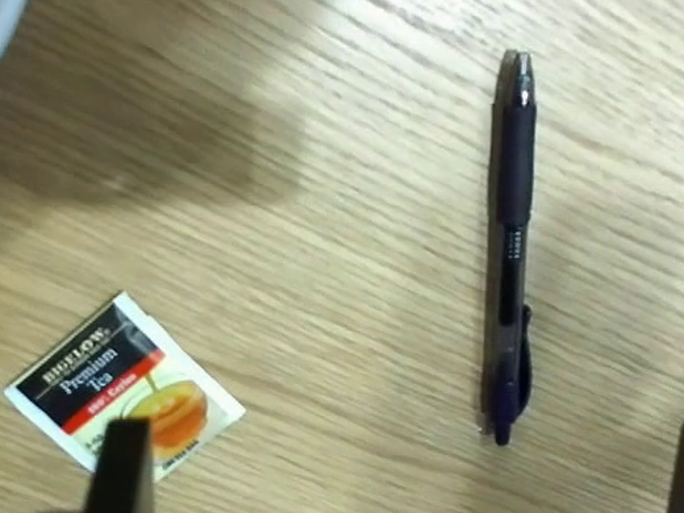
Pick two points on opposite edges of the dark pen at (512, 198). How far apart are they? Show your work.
Physical size: about 13.7 cm
Endpoints: (504, 444), (518, 52)
Size in the image = sqrt((518 - 504)^2 + (444 - 52)^2) = 392 px
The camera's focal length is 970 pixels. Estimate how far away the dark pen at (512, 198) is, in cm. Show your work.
Depth = focal length * physical size / size in the image = 970 * 13.7 / 392 = 33.9 cm
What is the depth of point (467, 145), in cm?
30.2
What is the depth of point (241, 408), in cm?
33.8
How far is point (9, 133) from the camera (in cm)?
28.7
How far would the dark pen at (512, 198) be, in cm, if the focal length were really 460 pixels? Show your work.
Depth = focal length * physical size / size in the image = 460 * 13.7 / 392 = 16.1 cm
